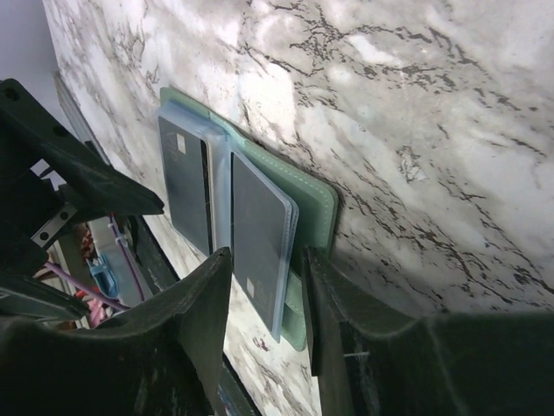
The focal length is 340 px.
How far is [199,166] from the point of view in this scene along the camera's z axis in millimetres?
197

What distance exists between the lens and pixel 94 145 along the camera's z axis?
54.3cm

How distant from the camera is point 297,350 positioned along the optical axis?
0.19 metres

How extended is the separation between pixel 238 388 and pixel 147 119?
264 millimetres

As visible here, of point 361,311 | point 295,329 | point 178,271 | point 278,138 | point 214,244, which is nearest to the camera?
point 361,311

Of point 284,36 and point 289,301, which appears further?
point 289,301

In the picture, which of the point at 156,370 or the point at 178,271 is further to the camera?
the point at 178,271

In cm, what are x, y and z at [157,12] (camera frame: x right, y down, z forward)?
(-7.4, -12.1, 21.2)

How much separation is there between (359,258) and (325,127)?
0.175 feet

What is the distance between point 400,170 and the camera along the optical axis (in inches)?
4.30

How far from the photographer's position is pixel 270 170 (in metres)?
0.15

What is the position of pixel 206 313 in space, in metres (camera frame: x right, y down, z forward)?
(-0.020, 0.031, 0.099)

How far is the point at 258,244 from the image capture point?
0.559 feet

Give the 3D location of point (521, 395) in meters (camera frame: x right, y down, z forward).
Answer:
(0.021, 0.016, 0.028)

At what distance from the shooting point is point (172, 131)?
207mm

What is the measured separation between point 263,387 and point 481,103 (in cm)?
25.8

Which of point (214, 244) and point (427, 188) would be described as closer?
point (427, 188)

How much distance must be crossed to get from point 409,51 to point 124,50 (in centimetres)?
26.4

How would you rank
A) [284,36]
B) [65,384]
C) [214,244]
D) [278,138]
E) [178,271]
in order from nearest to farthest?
[65,384]
[284,36]
[278,138]
[214,244]
[178,271]

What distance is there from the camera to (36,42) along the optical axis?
1.904 feet

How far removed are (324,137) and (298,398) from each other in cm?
17.8

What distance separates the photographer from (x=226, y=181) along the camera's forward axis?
18.8 centimetres

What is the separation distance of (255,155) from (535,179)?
0.358 ft
